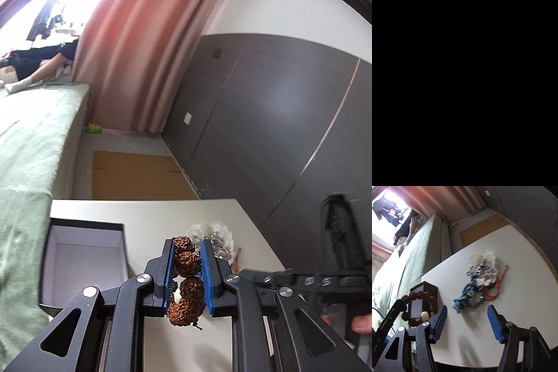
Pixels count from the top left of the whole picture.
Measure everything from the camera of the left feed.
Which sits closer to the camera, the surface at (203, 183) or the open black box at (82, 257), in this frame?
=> the open black box at (82, 257)
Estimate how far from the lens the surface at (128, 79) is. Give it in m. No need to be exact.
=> 1.24 m
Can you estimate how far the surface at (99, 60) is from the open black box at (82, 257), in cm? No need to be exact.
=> 154 cm
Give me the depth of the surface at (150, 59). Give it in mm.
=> 1181 mm
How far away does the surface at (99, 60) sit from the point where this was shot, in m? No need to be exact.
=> 1.06 m
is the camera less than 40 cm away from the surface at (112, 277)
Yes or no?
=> yes
